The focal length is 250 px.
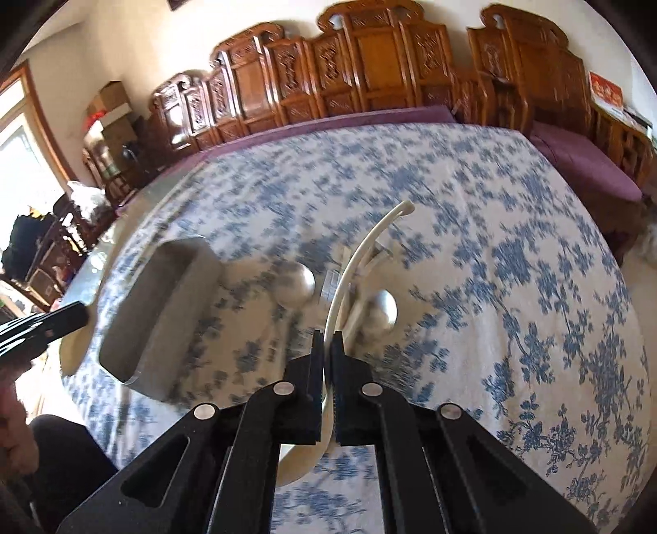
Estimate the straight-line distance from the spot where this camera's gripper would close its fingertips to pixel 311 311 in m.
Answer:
0.12

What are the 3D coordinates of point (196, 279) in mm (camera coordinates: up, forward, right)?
(-2, 269, -152)

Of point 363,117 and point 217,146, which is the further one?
point 217,146

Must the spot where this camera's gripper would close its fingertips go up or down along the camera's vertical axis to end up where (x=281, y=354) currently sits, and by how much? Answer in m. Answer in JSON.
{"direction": "down", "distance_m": 0.035}

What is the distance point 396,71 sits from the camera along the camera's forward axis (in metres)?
0.85

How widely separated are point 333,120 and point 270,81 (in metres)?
0.46

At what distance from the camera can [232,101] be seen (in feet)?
3.78

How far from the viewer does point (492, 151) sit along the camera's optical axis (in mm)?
375

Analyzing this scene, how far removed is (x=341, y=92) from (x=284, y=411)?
1.32 metres

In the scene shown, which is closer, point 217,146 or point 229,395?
point 229,395

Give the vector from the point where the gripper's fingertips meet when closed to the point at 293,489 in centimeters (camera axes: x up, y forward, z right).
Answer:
(-12.7, 1.3, -2.7)

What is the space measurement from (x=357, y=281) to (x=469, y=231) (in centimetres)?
15.1

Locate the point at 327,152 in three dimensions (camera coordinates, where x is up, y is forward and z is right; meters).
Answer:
(0.265, 0.493, 0.002)

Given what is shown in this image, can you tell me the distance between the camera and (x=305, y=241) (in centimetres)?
31.8

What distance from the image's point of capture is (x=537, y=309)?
0.18m

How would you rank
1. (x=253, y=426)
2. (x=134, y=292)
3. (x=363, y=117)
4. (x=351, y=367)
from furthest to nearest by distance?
(x=363, y=117), (x=134, y=292), (x=351, y=367), (x=253, y=426)

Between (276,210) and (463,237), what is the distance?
0.898 feet

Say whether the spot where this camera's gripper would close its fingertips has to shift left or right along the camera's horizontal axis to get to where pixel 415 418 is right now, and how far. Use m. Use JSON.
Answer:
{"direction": "right", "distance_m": 0.025}

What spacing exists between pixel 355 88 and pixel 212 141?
95.8 centimetres

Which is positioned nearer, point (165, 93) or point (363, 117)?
point (363, 117)

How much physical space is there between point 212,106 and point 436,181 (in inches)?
60.42

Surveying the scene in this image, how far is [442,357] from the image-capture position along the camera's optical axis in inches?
7.30

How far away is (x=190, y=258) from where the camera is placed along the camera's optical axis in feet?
1.09

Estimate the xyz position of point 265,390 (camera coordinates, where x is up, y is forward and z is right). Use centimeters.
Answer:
(-3.7, 7.7, -2.0)

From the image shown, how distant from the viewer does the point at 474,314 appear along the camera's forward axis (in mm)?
200

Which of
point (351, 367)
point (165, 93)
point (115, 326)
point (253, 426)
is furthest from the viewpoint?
point (165, 93)

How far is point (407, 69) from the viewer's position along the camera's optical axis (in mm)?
824
